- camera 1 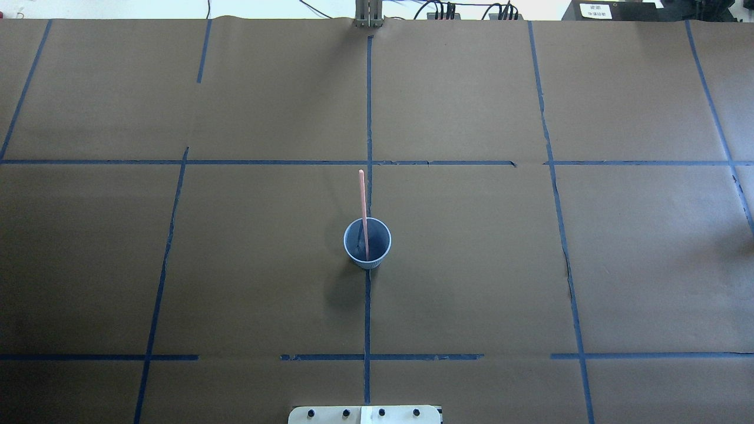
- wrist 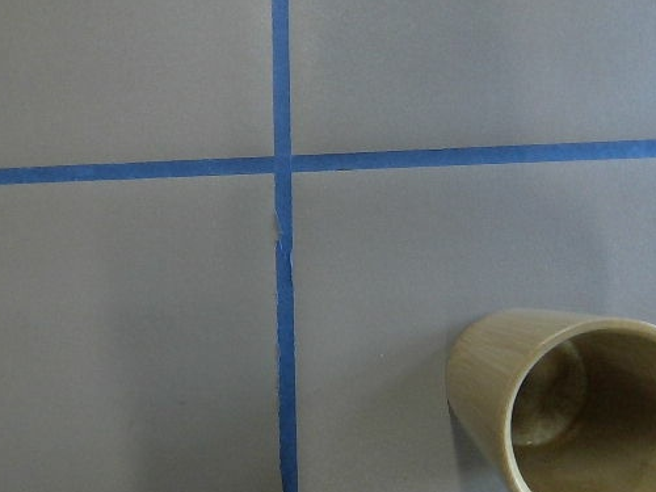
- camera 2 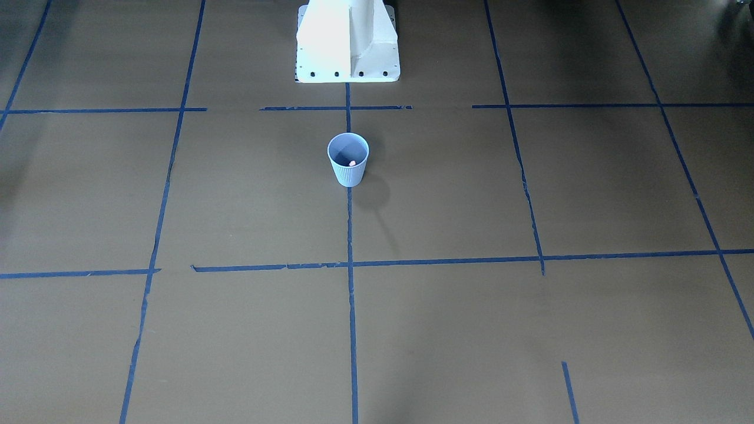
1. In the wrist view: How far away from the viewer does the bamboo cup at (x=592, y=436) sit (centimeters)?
31.2 centimetres.
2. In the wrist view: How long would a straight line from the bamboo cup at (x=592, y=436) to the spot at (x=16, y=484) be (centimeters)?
32.7 centimetres.
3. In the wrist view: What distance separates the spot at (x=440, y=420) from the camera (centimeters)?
34.9 centimetres.
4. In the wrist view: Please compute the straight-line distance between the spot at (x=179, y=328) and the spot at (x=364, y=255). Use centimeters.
11.8 centimetres.
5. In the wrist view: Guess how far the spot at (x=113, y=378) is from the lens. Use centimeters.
35.7 centimetres.
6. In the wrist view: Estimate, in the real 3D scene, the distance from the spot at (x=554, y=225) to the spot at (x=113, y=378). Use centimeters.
27.3 centimetres.
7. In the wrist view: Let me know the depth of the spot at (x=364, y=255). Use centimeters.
35.6 centimetres.
